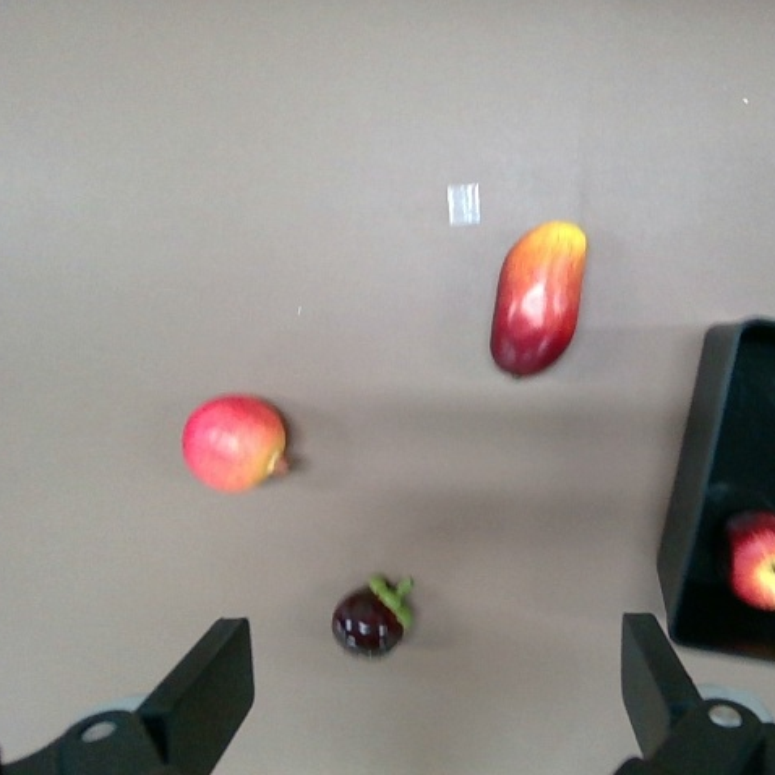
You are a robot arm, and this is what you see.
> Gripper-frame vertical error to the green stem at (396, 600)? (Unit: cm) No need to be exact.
down by 15 centimeters
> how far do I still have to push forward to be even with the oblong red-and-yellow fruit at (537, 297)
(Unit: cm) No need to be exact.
30 centimeters
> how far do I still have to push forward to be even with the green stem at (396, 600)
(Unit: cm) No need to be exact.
36 centimeters
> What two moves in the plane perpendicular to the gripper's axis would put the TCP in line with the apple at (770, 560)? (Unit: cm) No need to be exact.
right by 23 centimeters and down by 9 centimeters
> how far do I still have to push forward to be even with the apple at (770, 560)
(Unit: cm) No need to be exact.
31 centimeters
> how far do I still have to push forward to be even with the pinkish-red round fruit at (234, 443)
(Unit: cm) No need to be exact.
32 centimeters
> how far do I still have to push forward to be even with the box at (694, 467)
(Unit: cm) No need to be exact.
30 centimeters
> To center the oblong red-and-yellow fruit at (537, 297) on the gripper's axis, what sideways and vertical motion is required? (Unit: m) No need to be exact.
right by 0.05 meters and up by 0.11 meters
